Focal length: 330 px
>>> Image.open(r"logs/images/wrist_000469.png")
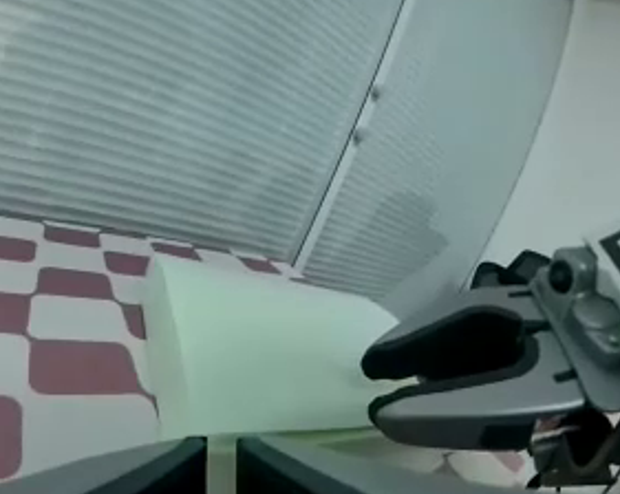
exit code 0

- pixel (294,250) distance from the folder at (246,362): 60.6 cm
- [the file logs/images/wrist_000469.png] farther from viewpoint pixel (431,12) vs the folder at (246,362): pixel (431,12)
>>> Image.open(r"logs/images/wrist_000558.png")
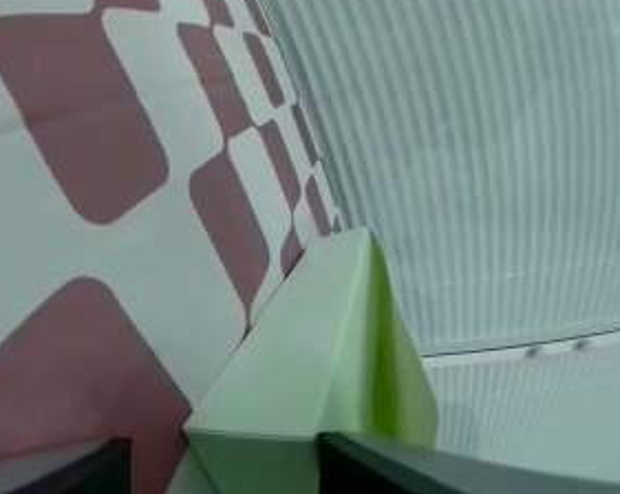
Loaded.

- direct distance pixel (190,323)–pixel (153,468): 6.4 cm
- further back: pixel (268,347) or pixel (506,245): pixel (506,245)
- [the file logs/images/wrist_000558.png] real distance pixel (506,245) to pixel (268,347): 55.2 cm
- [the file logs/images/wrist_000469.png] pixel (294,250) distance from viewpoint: 82.3 cm
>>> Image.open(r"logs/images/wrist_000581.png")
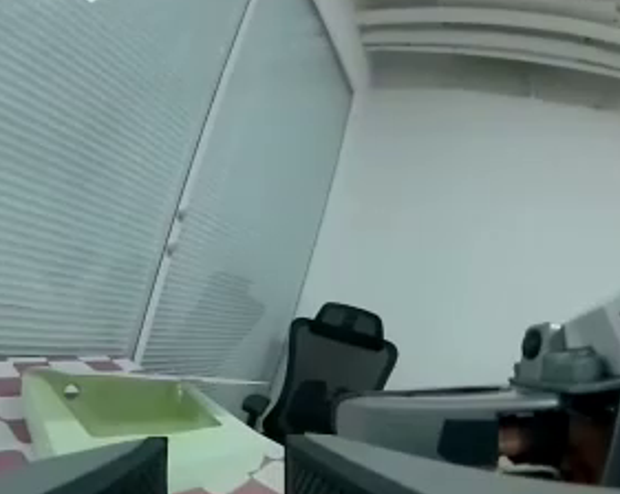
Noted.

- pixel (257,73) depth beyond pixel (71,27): 63.3 cm
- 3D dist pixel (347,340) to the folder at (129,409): 119.6 cm
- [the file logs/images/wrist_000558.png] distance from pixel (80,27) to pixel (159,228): 9.5 cm
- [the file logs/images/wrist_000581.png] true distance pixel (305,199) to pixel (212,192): 73.6 cm
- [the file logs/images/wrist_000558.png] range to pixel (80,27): 10.6 cm
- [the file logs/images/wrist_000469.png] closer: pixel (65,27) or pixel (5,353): pixel (5,353)
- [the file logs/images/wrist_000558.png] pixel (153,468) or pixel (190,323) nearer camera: pixel (153,468)
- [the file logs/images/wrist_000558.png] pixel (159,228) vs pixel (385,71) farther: pixel (385,71)
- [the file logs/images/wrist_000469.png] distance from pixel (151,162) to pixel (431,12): 77.9 cm
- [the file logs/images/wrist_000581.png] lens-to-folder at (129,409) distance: 48.5 cm
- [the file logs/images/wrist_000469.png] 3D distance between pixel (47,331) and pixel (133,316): 9.4 cm
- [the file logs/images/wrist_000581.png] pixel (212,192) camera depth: 104.1 cm
